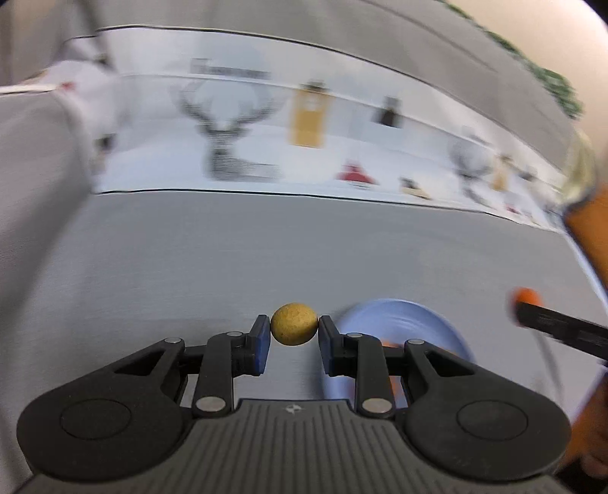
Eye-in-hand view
If I drew a straight line from the surface at [425, 223] to the surface at [200, 303], how long would it be? [cm]
Answer: 41.0
From this vantage point, how far off is the surface at [462, 374]? [cm]
Answer: 7.0
Is it the case that the surface at [200, 303] is closer to the camera than the surface at [425, 223]?
Answer: Yep.
What's the range from the camera to the surface at [308, 295]? [cm]
Answer: 32.1
